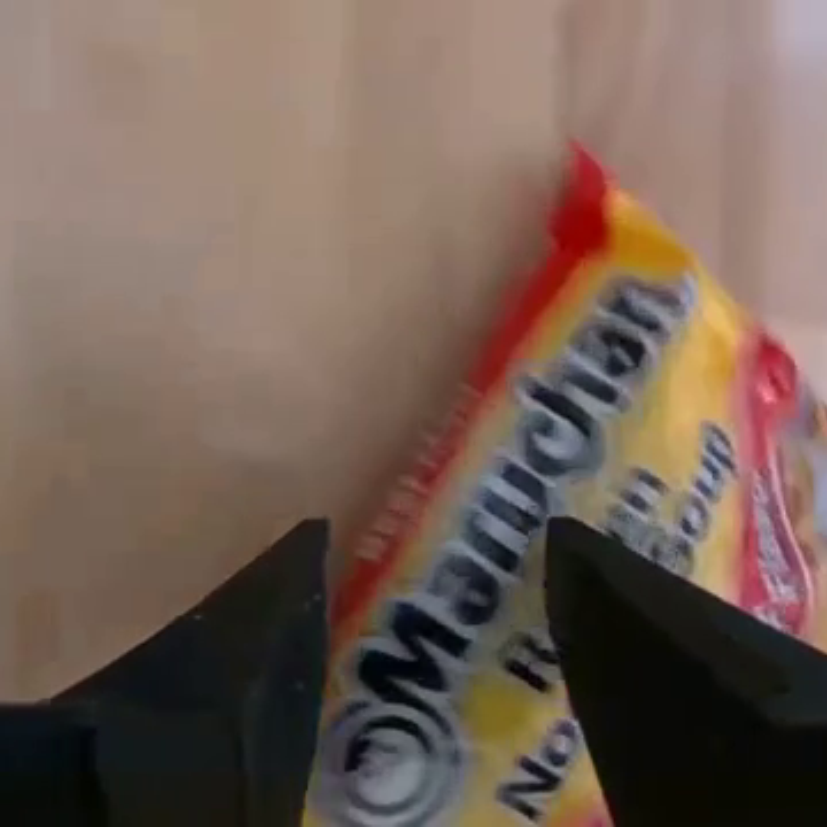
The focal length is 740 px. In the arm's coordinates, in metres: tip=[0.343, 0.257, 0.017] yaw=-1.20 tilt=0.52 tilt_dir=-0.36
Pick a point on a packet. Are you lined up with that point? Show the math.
Packet: at (589, 437)
Going straight down, the gripper lands at: (444, 543)
Error right in the picture ≈ 0.023 m
Error up in the picture ≈ 0.016 m
Picture right, in the arm's axes = (cos(yaw), sin(yaw)) = (cos(-1.20), sin(-1.20)) = (0.362, -0.932)
Picture up, in the arm's axes = (-sin(yaw), cos(yaw)) = (0.932, 0.362)
Move = error right × picture right + error up × picture up = 0.023 × (0.362, -0.932) + 0.016 × (0.932, 0.362) = (0.023, -0.016) m
New position = tip + move = (0.343, 0.257) + (0.023, -0.016) = (0.366, 0.241) m
Length of the move = √(0.023² + (-0.016)²) = 0.028 m
Lined up (within 0.02 m)? 0.028 ≥ 0.02, so no
